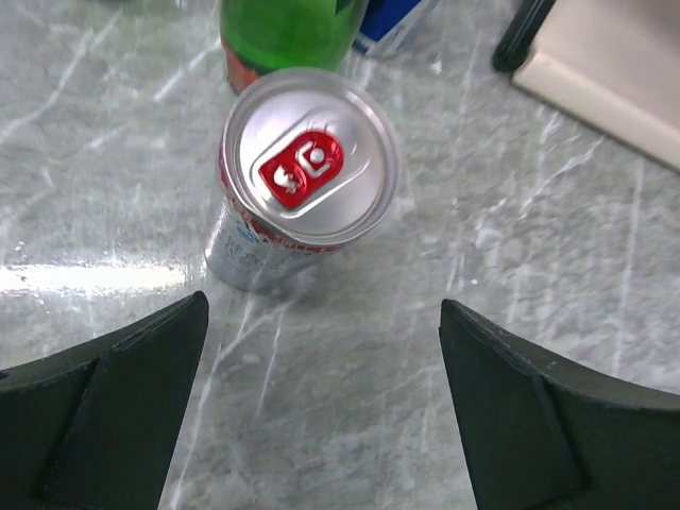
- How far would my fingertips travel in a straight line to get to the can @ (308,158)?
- 5.7 cm
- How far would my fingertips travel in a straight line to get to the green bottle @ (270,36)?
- 12.7 cm
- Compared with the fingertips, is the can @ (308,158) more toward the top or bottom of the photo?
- top
